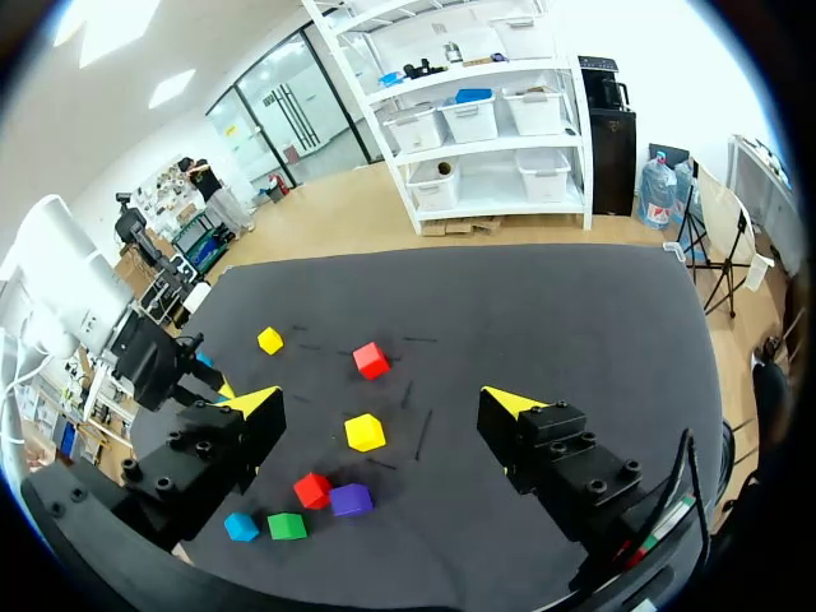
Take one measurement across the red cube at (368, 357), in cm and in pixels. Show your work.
True span ≈ 4.1 cm
Endpoints: (363, 346), (378, 376)
Span in the image = √((378 − 363)² + (376 − 346)²) = 34 px
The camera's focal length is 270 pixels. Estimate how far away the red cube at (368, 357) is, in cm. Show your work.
Depth = focal length × true span / span in the image = 270 × 4.1 / 34 = 32.6 cm
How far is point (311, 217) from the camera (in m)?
2.900
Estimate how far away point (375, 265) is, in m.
0.486
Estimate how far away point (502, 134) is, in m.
1.145
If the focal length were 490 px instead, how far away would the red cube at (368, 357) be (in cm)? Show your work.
Depth = focal length × true span / span in the image = 490 × 4.1 / 34 = 59.1 cm
